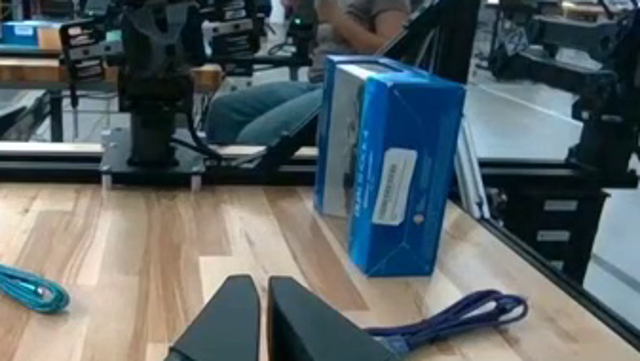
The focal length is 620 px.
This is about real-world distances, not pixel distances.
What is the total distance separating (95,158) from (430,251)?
1.464 feet

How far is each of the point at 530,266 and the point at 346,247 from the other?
0.562 ft

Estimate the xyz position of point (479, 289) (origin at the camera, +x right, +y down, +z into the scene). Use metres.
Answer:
(0.135, 0.095, 0.557)

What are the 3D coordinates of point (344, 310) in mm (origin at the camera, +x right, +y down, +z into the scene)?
(18, 104, 496)

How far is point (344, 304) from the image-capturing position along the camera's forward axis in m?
0.503

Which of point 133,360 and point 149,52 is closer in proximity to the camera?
point 133,360

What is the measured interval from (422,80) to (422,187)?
88 mm

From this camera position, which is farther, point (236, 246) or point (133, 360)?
point (236, 246)

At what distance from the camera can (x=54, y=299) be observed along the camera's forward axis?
17.26 inches

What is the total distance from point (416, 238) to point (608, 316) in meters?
0.160

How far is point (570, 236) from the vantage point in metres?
0.870

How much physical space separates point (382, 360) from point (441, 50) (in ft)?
2.391

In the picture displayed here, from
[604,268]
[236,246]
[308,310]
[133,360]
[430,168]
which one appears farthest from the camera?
[604,268]

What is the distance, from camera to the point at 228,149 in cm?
81.1

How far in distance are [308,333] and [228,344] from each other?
0.038 feet

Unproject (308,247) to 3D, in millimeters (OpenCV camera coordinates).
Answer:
(-13, 66, 602)

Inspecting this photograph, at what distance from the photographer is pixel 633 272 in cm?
274.8

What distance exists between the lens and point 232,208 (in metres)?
0.683

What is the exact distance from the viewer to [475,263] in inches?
23.98

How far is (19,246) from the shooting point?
537mm

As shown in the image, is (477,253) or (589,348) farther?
(477,253)

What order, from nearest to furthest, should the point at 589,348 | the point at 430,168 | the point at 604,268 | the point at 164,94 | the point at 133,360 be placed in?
1. the point at 133,360
2. the point at 589,348
3. the point at 430,168
4. the point at 164,94
5. the point at 604,268

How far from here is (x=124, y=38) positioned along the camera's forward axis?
0.597 metres
